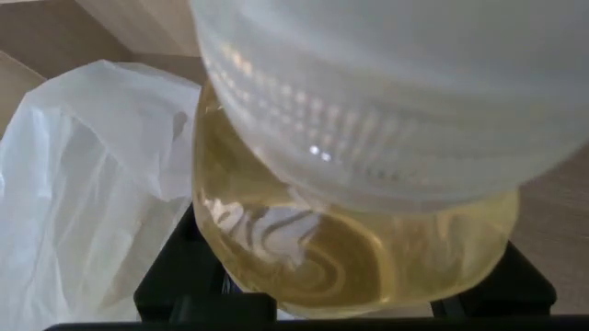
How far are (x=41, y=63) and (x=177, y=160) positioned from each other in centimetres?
37.6

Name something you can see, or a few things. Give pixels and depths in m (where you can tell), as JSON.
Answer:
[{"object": "white shopping bag", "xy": [83, 184]}, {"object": "wood-grain table", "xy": [561, 199], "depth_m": 0.248}, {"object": "bottle", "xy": [350, 240]}, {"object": "ribbed white cap", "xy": [396, 101]}]

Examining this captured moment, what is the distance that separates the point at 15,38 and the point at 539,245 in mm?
726

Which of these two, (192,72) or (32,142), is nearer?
(32,142)

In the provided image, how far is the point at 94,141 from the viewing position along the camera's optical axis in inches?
10.45

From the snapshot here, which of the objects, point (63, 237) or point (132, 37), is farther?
point (132, 37)

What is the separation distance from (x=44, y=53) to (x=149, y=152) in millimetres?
370

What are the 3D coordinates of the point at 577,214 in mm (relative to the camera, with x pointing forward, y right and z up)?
(240, 229, -41)

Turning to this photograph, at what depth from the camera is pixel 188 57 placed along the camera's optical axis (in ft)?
1.779

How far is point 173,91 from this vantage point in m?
0.296

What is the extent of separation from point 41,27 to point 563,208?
72.9cm

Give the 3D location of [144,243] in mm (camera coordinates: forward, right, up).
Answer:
(380, -190, -101)

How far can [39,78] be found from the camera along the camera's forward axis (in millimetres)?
527

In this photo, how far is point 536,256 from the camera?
23.7 cm

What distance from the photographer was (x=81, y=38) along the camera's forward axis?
1.768 feet

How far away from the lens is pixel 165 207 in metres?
0.385

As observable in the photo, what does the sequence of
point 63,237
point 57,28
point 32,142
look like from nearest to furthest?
point 32,142
point 63,237
point 57,28

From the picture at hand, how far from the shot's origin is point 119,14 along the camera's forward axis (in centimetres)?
51.5
